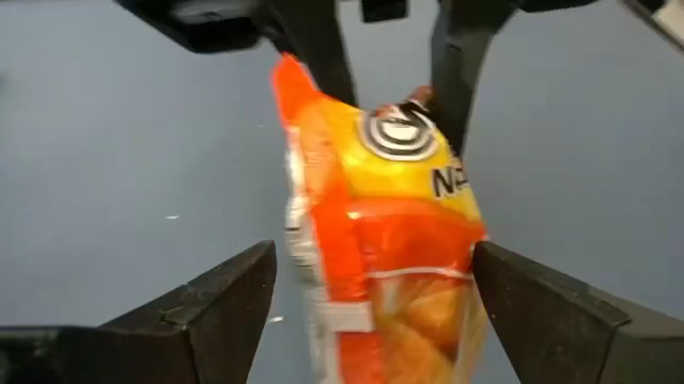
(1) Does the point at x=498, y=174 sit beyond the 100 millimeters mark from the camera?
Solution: yes
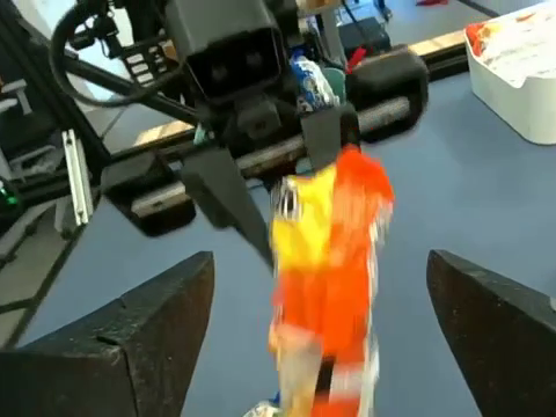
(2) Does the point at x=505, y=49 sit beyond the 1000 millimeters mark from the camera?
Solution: no
